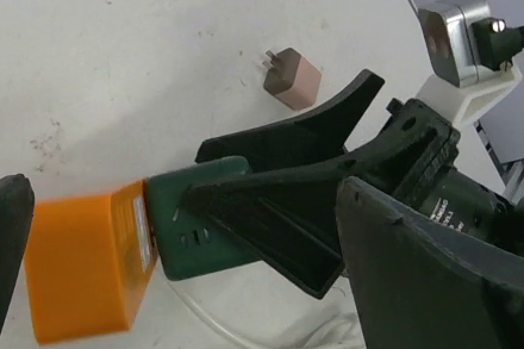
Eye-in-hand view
In image terms, which way, right or left, should the gripper shift to go from the beige plug over to the green block @ (200,251)?
left

Shove the beige plug away from the green block @ (200,251): does it go left or right in this picture?
right

In top-left-origin pixel coordinates, is the y of the beige plug minus the y of the green block @ (200,251) negative or positive?
negative

After flipping this image so top swaps with bottom, is the orange socket strip on the left or right?
left

If you set aside whichever of the orange socket strip and the beige plug is farther from the camera, is the orange socket strip what remains?
yes

A time-of-flight sensor at the camera times light round trips. Which gives the shorter round trip: the beige plug or the orange socket strip?
the orange socket strip

